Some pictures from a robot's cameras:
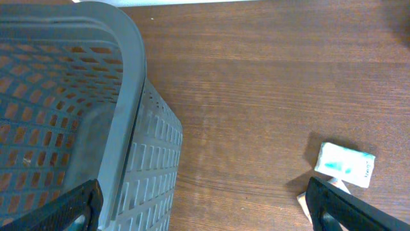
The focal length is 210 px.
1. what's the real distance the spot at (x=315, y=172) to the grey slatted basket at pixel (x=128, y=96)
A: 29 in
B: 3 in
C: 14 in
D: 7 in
C
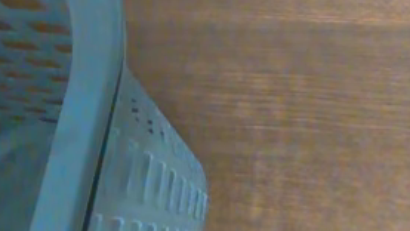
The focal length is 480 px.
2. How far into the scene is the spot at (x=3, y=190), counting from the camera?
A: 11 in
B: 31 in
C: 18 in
C
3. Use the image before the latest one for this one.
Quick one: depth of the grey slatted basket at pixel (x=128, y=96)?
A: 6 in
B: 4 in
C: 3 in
A
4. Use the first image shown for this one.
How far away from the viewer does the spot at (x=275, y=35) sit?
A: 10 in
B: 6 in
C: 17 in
C
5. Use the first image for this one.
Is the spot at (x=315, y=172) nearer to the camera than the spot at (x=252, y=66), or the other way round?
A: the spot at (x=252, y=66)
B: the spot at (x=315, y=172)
B
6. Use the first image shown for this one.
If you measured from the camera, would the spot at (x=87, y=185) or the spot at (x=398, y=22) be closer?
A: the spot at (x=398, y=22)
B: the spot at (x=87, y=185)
B
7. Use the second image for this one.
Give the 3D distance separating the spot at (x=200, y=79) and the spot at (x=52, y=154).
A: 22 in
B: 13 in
B
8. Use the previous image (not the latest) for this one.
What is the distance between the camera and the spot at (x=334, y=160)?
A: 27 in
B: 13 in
B
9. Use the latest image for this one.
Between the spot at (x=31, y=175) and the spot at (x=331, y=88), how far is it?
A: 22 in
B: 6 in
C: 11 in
C
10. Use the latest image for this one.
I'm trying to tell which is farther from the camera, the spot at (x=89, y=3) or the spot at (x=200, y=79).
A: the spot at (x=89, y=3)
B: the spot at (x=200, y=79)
B
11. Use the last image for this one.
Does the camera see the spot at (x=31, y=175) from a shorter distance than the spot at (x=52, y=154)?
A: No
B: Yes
A
